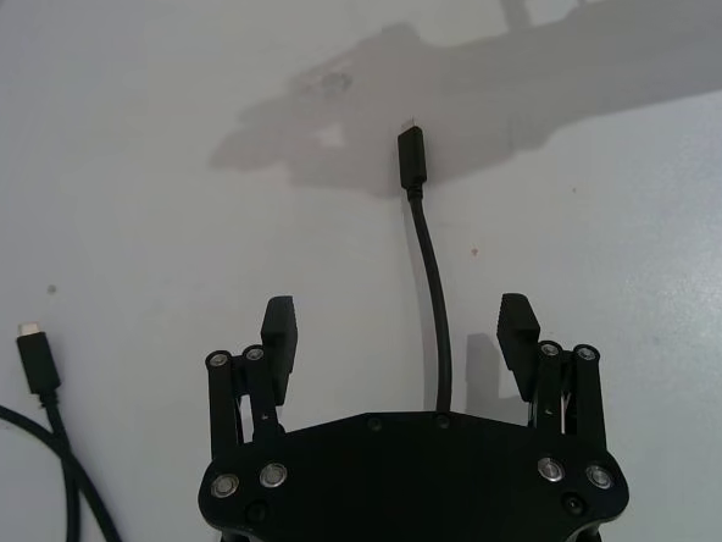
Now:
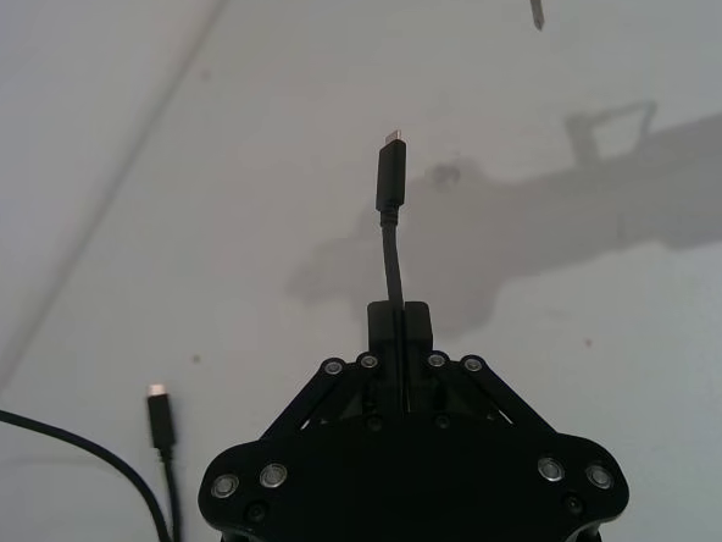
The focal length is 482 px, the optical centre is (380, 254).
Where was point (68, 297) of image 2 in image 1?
out of view
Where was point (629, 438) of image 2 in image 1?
hidden
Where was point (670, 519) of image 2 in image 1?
hidden
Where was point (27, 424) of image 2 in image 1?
out of view
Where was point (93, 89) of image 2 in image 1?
out of view
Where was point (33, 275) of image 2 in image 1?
out of view
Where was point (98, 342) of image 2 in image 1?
out of view
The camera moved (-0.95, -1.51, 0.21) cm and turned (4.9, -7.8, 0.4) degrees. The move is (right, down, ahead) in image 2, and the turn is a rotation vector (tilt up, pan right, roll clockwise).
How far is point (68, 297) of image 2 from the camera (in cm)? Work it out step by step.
Match in image 1: out of view, so can't triangulate
Depth ≈ 27.9 cm
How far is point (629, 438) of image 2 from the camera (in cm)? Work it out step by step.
Match in image 1: hidden, so can't triangulate
Depth ≈ 17.2 cm
